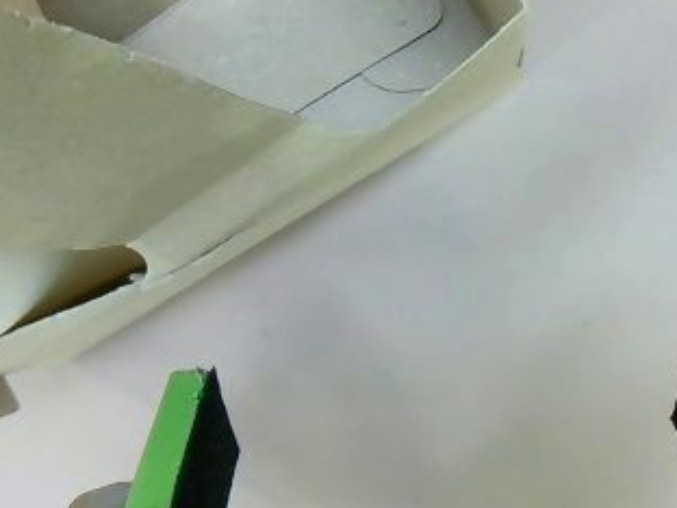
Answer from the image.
**Question:** Depth estimate for the surface at column 626, row 346, please. Answer in a sentence.
**Answer:** I'd say 228 mm.

**Question:** Report the point-to-point distance between the surface at column 352, row 357 and the surface at column 541, row 461. Tell me briefly.
**Answer:** Somewhere around 68 mm.

**Question:** Depth reading at the surface at column 511, row 100? Answer in a sentence.
**Answer:** The depth is 233 mm.

**Question:** How far into the scene is the surface at column 582, row 166, counting from the camera? Tell me briefly.
**Answer:** About 229 mm.

